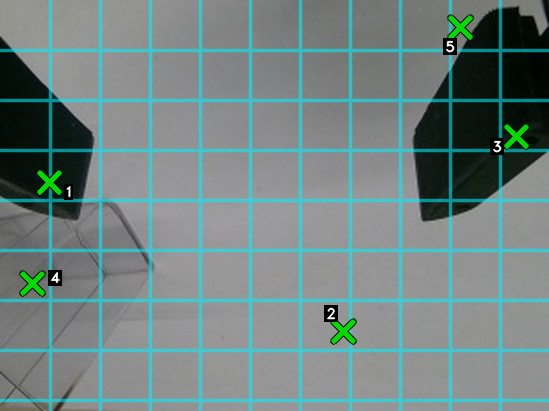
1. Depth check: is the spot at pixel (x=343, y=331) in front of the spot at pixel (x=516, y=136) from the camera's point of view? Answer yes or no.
No.
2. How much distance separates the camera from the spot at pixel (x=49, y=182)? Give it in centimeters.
The camera is separated from the spot at pixel (x=49, y=182) by 8.8 centimeters.
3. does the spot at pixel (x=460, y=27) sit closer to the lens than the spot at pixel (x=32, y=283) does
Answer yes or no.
Yes.
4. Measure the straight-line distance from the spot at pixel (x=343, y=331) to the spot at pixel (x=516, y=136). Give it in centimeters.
Between the spot at pixel (x=343, y=331) and the spot at pixel (x=516, y=136), the distance is 21.2 centimeters.
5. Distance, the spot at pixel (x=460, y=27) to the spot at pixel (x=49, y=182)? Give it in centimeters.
The distance separating the spot at pixel (x=460, y=27) and the spot at pixel (x=49, y=182) is roughly 14.4 centimeters.
